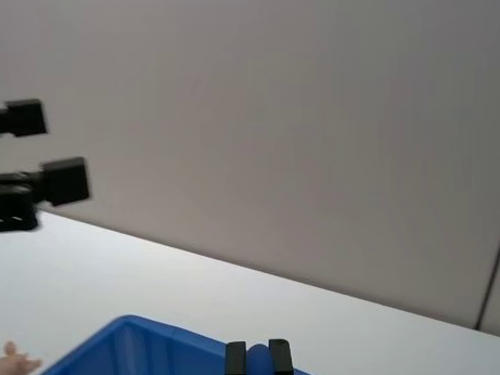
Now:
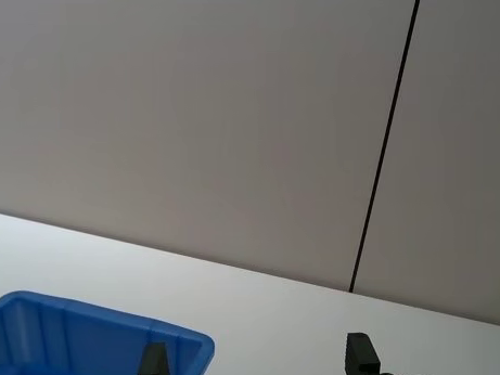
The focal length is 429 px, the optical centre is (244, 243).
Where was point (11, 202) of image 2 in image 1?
[124, 221]
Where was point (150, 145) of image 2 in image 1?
[256, 166]
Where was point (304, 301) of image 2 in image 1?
[421, 337]
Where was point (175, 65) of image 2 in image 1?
[283, 84]
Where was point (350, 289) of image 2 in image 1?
[476, 327]
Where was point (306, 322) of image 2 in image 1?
[424, 362]
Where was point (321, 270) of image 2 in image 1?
[441, 302]
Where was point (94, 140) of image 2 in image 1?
[202, 162]
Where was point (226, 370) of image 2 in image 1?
out of view
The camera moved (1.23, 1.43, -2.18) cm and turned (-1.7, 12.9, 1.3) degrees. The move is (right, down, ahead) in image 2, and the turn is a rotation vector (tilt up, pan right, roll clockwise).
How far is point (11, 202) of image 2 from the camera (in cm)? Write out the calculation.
In image 1: (124, 221)
Lens distortion: small
Corrected for the turn = (124, 221) rotated by (1.7, -12.9, -1.3) degrees = (10, 210)
Shift in y = 210 - 202 = 8 px, too small to triangulate
Estimated depth ~ 63.0 cm
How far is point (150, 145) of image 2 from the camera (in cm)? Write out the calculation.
In image 1: (256, 166)
Lens distortion: small
Corrected for the turn = (256, 166) rotated by (1.7, -12.9, -1.3) degrees = (156, 152)
Shift in y = 152 - 145 = 7 px, too small to triangulate
Estimated depth ~ 53.8 cm
